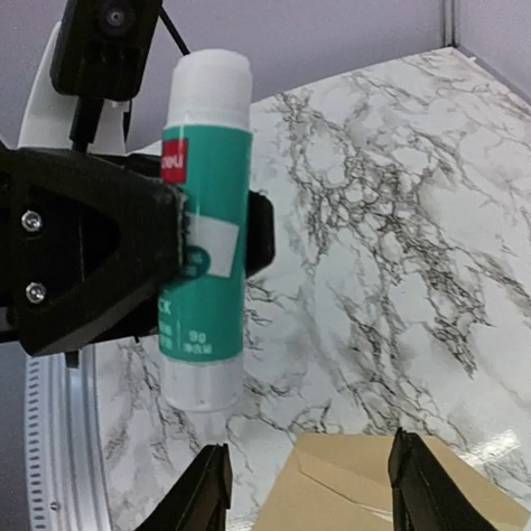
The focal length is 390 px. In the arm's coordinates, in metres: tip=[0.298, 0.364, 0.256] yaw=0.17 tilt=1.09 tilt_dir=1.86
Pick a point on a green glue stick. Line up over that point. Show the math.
Green glue stick: at (207, 133)
Where the gripper would land: (361, 491)
Gap right in the image ≈ -0.004 m
Gap up in the image ≈ 0.050 m
Image right, in the arm's axes = (cos(yaw), sin(yaw)) = (cos(0.17), sin(0.17)) = (0.986, 0.169)
Image up, in the arm's axes = (-sin(yaw), cos(yaw)) = (-0.169, 0.986)
Move = gap right × image right + gap up × image up = -0.004 × (0.986, 0.169) + 0.050 × (-0.169, 0.986) = (-0.012, 0.049) m
New position = tip + move = (0.298, 0.364) + (-0.012, 0.049) = (0.286, 0.413) m
Distance to move = √((-0.012)² + 0.049²) = 0.050 m
Lined up to begin with (within 0.02 m)? 0.050 ≥ 0.02, so no
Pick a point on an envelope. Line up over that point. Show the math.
Envelope: at (332, 490)
Where the gripper would land: (361, 491)
Gap right in the image ≈ -0.025 m
Gap up in the image ≈ 0.003 m
Image right, in the arm's axes = (cos(yaw), sin(yaw)) = (cos(0.17), sin(0.17)) = (0.986, 0.169)
Image up, in the arm's axes = (-sin(yaw), cos(yaw)) = (-0.169, 0.986)
Move = gap right × image right + gap up × image up = -0.025 × (0.986, 0.169) + 0.003 × (-0.169, 0.986) = (-0.025, -0.001) m
New position = tip + move = (0.298, 0.364) + (-0.025, -0.001) = (0.273, 0.363) m
Distance to move = √((-0.025)² + (-0.001)²) = 0.025 m
Lined up to begin with (within 0.02 m)? 0.025 ≥ 0.02, so no
